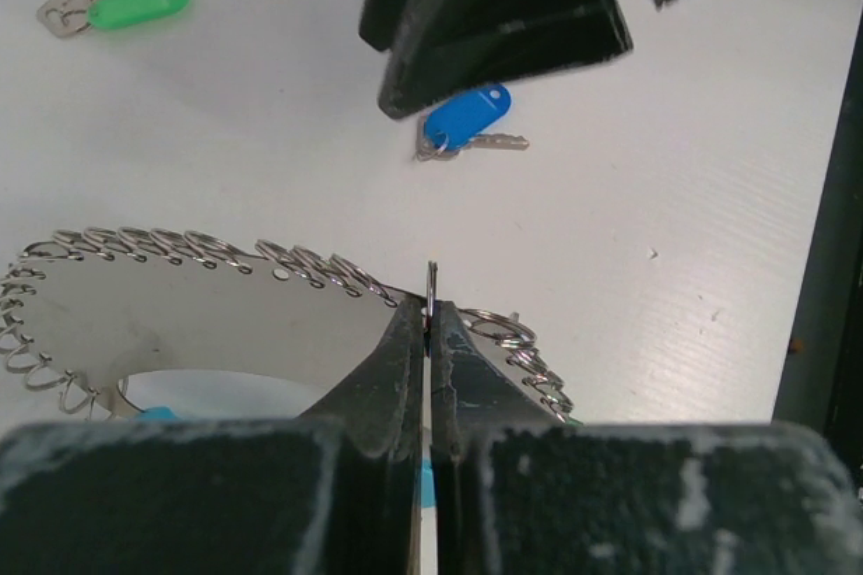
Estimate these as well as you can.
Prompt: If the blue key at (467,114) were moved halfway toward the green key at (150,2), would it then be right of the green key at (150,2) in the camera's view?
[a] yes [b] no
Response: a

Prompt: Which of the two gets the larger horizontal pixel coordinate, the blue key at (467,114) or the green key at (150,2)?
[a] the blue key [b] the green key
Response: a

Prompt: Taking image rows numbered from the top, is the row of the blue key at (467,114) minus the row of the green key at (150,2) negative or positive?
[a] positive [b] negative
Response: a

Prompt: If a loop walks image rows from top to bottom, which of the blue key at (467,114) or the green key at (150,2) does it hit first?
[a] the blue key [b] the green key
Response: b

